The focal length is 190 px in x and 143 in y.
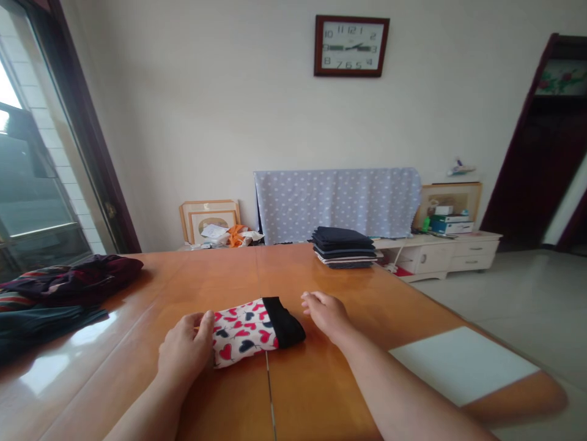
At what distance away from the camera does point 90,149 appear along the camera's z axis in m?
1.056

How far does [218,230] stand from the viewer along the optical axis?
1.546 meters

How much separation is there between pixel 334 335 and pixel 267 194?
1217 millimetres

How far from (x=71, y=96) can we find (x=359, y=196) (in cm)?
196.0

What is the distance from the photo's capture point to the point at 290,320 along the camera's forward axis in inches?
15.05

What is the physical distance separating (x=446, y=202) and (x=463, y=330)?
225.8cm

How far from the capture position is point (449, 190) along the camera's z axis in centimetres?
228.9

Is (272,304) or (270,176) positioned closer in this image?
(272,304)

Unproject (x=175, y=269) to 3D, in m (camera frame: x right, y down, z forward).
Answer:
(-0.455, 0.251, 0.690)

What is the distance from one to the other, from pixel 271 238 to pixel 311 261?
76.9cm

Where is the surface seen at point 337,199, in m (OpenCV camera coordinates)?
(0.339, -0.216, 1.610)

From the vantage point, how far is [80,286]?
18.91 inches

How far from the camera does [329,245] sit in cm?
69.1

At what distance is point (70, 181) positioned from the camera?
1.165 meters

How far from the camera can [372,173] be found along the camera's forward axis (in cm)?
160.9

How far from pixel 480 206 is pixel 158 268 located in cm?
304.5

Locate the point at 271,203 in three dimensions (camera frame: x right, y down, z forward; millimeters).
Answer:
(-174, -168, 1456)

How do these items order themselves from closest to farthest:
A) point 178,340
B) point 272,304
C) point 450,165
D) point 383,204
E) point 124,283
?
1. point 178,340
2. point 272,304
3. point 124,283
4. point 383,204
5. point 450,165

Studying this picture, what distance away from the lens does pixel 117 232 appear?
50.42 inches

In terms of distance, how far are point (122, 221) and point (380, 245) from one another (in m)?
2.021

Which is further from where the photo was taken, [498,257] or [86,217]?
[498,257]

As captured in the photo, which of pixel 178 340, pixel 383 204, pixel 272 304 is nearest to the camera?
pixel 178 340

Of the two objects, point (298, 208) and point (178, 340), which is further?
point (298, 208)
